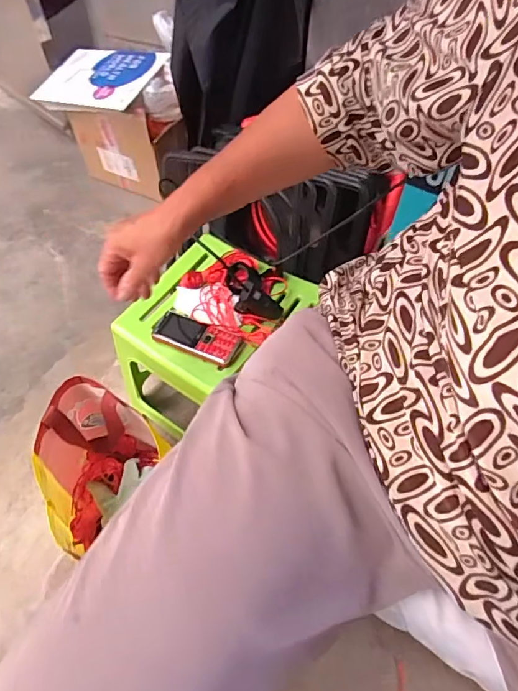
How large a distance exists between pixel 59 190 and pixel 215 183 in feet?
3.525

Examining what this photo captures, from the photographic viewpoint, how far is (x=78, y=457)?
2.342 ft

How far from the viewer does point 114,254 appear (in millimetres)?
493

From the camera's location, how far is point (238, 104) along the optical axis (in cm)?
86.6

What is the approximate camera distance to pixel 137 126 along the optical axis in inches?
41.81

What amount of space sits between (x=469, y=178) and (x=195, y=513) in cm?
23.8

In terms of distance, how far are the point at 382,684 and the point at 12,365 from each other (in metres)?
0.905

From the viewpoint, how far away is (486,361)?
8.41 inches

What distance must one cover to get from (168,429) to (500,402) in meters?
0.705

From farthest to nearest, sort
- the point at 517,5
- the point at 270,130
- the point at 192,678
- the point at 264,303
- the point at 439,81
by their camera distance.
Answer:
the point at 264,303, the point at 270,130, the point at 439,81, the point at 192,678, the point at 517,5

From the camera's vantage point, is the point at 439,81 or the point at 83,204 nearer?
the point at 439,81

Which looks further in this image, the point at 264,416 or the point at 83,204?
the point at 83,204

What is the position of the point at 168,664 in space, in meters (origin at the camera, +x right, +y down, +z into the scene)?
(-0.052, 0.172, 0.248)

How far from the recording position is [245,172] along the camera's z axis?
0.432 metres

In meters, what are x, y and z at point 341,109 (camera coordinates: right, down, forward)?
(0.063, -0.196, 0.390)

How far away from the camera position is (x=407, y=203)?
0.657 m

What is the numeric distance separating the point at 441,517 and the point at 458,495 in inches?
0.72

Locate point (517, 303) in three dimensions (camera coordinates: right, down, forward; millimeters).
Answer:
(102, -18, 205)

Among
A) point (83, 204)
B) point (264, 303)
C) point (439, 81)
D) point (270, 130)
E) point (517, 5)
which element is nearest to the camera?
point (517, 5)

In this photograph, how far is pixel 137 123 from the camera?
3.450 feet

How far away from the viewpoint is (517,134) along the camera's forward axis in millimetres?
219

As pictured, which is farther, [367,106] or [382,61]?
[367,106]

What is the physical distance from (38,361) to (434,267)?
0.921m
